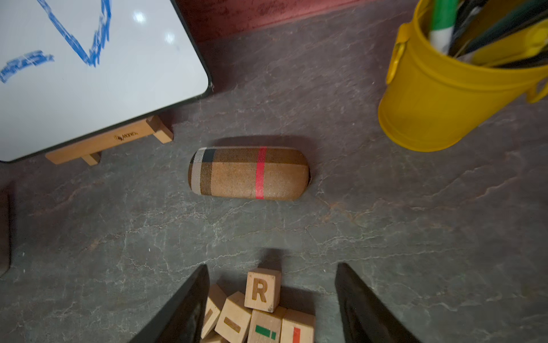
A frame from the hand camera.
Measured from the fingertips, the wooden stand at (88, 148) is 35 cm away.
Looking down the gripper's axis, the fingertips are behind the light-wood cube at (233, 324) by 4 cm.
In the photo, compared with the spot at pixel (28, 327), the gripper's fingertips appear higher.
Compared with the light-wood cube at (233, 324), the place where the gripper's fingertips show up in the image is higher.
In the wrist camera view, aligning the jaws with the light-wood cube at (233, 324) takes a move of 4 cm to the left and 13 cm down.
